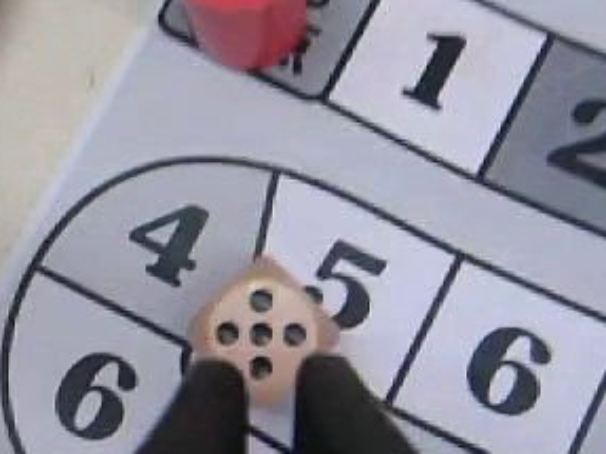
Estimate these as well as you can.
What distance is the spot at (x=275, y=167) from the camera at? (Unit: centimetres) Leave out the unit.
28.3

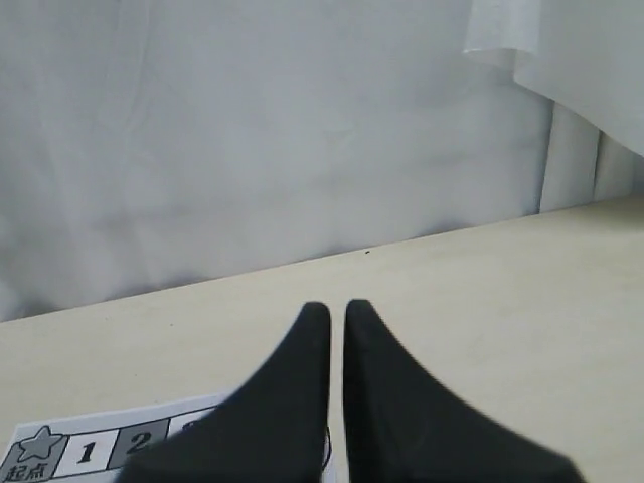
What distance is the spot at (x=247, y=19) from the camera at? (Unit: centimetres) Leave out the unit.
56.1

